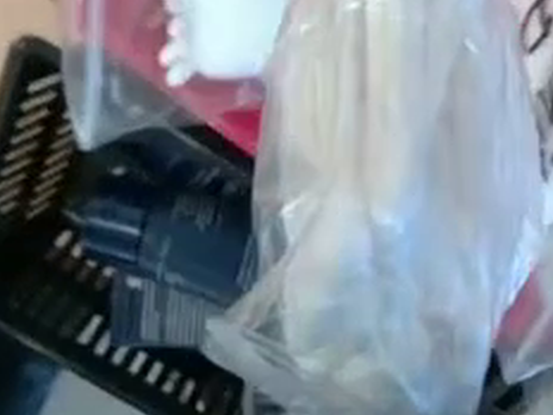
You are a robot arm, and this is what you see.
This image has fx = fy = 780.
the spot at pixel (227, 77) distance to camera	17.8 centimeters.
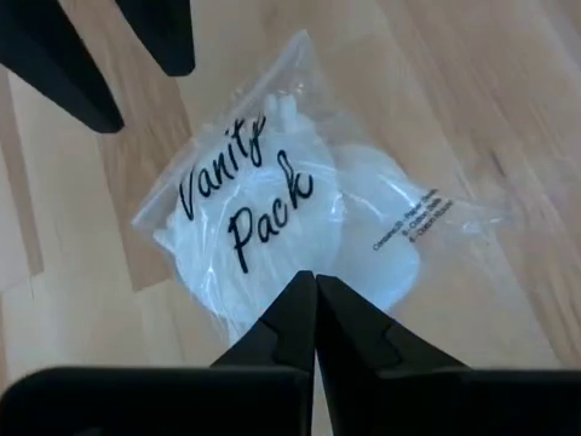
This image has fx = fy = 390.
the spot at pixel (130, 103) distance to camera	17.3 centimeters.
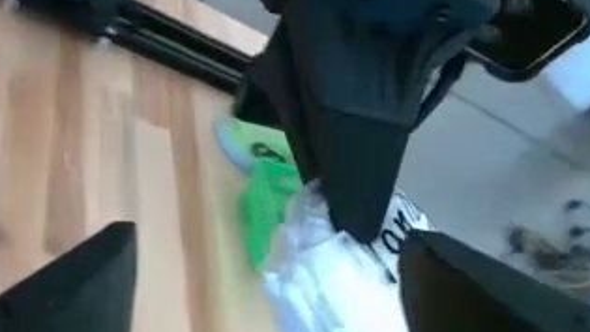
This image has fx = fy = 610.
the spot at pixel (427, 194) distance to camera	316.2 centimeters.
